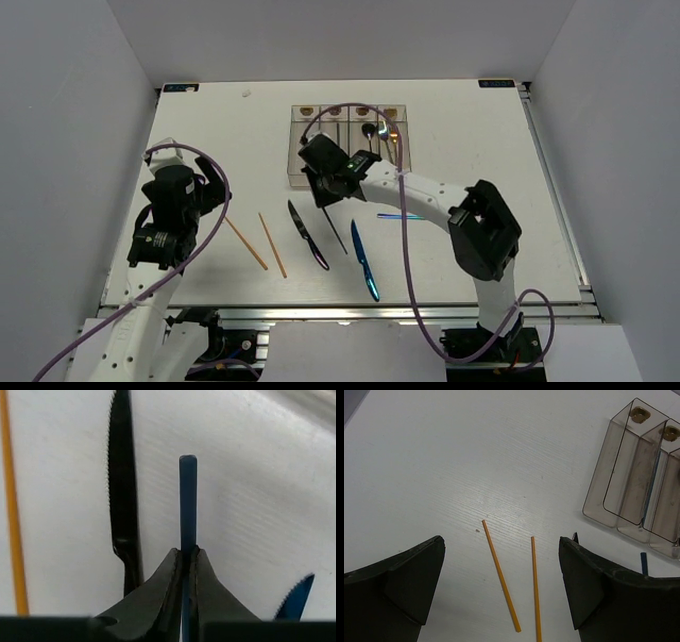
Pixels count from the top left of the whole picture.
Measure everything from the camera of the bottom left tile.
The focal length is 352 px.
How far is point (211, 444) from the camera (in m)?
0.22
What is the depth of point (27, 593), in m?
0.27
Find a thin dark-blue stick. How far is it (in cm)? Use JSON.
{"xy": [187, 496], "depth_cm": 13.7}
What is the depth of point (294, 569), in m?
0.23
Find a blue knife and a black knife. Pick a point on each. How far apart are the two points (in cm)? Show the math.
Blue knife: at (295, 597), depth: about 23.9 cm
Black knife: at (122, 468), depth: about 22.7 cm
Difference across the image: about 14.4 cm
Depth difference = 23.9 - 22.7 = 1.2 cm
Total distance = sqrt(difference across the image^2 + depth difference^2) = sqrt(14.4^2 + 1.2^2) = 14.4 cm
